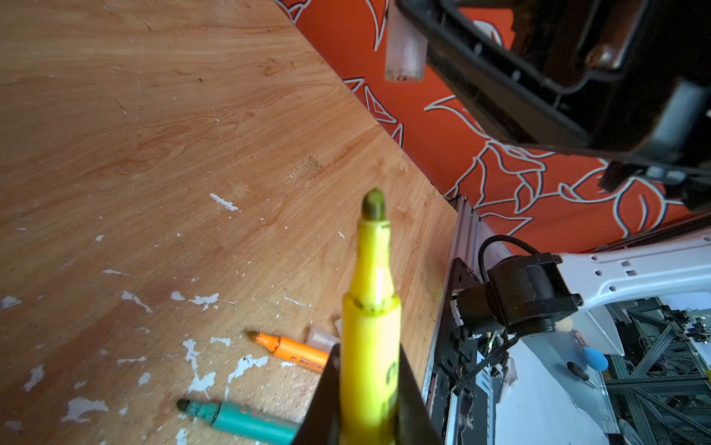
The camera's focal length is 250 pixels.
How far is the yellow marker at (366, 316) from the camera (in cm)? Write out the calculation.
Real size ≈ 1.4 cm
Opposite edges: (342, 316), (400, 318)
Apparent size = √((400 - 342)² + (318 - 316)²) = 58 px
Distance from the camera = focal length · real size / apparent size = 250 · 1.4 / 58 = 6.0 cm
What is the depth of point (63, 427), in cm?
13.9
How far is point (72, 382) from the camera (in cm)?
14.7
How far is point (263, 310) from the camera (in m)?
0.228
